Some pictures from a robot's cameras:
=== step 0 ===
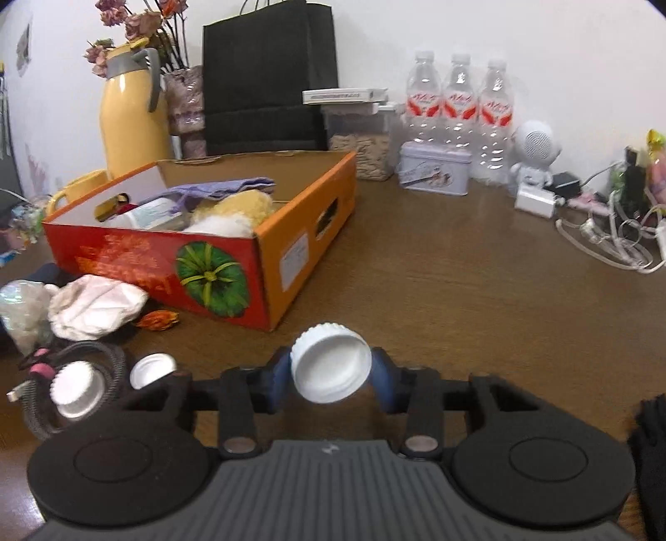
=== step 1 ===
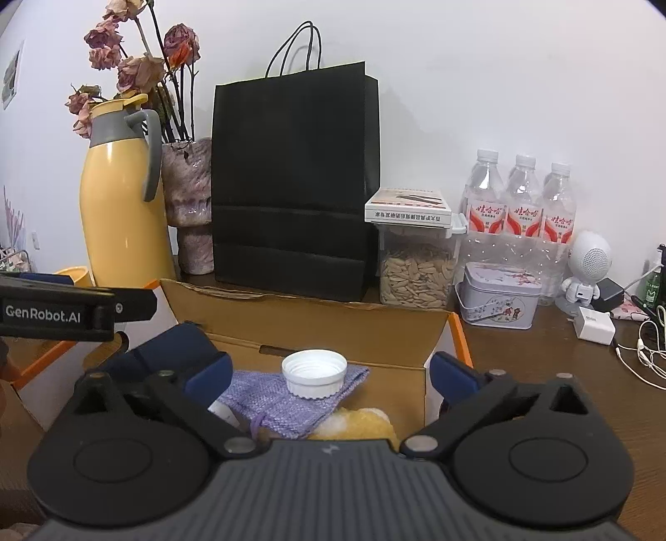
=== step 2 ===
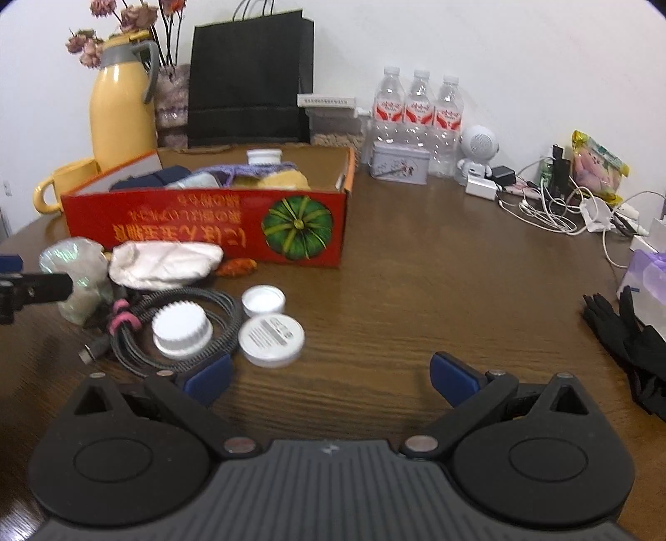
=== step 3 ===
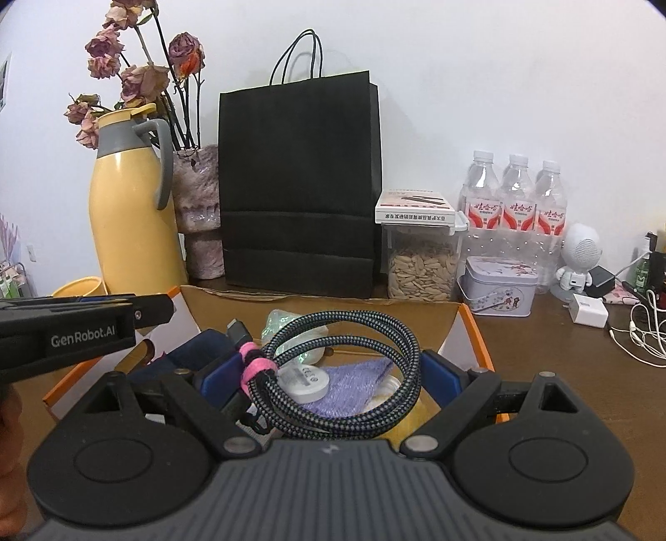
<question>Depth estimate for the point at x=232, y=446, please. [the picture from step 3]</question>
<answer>0.054 m, roughly.</answer>
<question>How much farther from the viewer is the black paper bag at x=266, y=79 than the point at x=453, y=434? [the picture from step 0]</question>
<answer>Around 0.323 m, I think.</answer>
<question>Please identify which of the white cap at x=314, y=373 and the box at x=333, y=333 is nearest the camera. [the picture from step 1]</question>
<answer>The white cap is nearer.</answer>
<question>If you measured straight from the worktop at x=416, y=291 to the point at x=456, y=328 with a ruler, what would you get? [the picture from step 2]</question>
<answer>Looks like 0.050 m.</answer>
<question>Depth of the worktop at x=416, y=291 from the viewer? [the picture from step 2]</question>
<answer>Somewhere near 0.252 m.</answer>
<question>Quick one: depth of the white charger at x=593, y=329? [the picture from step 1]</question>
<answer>Approximately 0.307 m.</answer>
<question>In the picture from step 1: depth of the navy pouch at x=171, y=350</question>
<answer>The navy pouch at x=171, y=350 sits about 0.243 m away.</answer>
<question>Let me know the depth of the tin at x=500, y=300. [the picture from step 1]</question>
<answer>It's roughly 0.355 m from the lens.</answer>
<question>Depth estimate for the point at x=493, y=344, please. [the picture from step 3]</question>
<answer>Somewhere near 0.341 m.</answer>
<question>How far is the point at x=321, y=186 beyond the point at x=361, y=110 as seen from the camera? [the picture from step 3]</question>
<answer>It's 0.061 m deeper.</answer>
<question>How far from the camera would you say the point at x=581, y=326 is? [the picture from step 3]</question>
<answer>0.348 m or so.</answer>
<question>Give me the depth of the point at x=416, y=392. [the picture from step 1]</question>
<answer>0.266 m.</answer>
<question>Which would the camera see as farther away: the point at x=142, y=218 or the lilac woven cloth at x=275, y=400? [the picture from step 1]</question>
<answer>The point at x=142, y=218 is further away.</answer>
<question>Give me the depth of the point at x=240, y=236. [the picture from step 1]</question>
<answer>Close to 0.469 m.</answer>
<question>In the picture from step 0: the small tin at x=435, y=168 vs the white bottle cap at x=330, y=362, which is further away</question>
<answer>That's the small tin.</answer>
